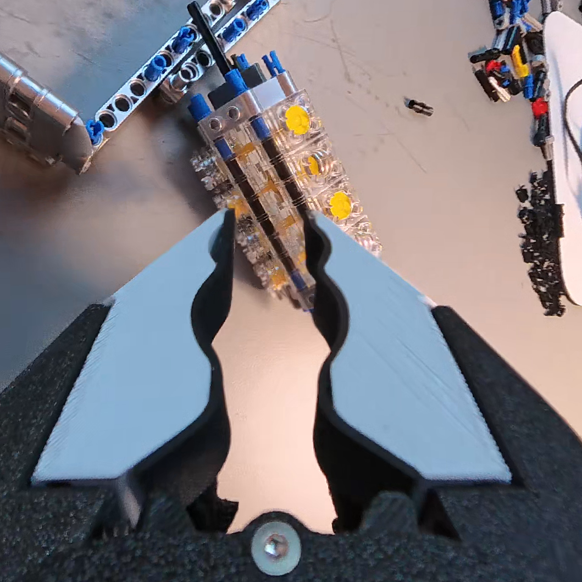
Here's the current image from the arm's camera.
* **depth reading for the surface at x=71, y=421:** 2.8 in
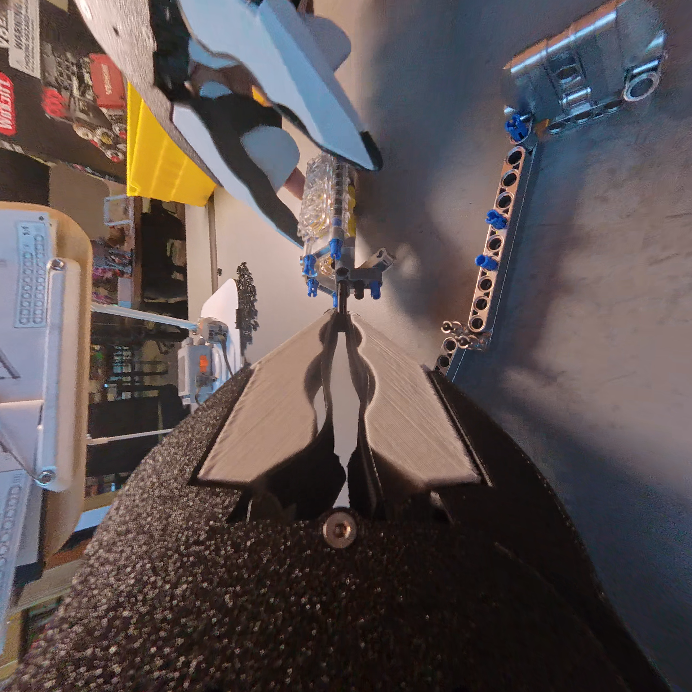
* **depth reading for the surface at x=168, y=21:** 5.1 in
